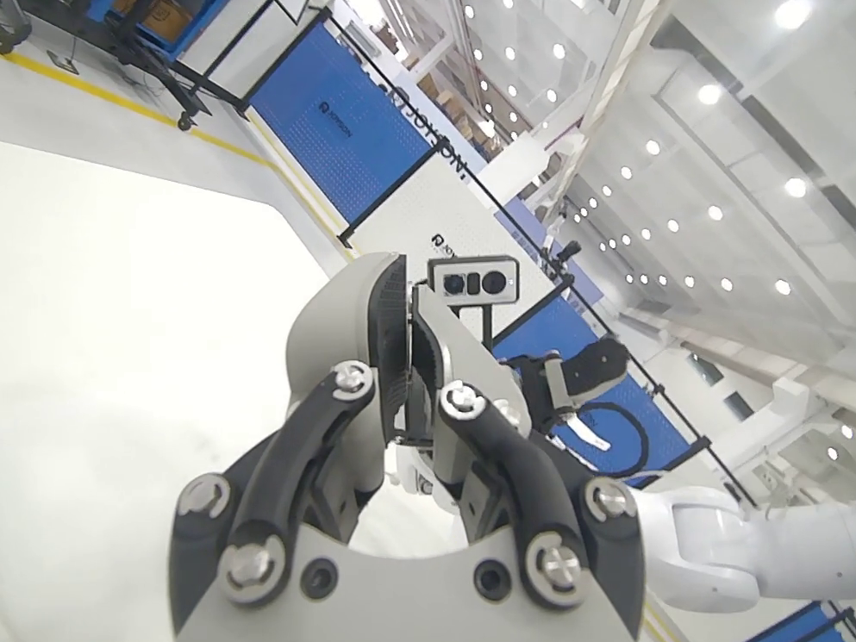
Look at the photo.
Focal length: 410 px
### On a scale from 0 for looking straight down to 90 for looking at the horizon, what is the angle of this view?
77°

